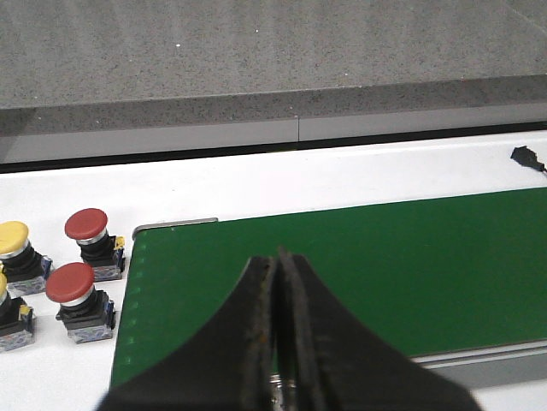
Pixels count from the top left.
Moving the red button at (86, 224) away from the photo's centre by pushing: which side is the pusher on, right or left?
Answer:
Right
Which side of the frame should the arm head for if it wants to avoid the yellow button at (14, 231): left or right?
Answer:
Right
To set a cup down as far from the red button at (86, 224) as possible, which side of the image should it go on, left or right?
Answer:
Right
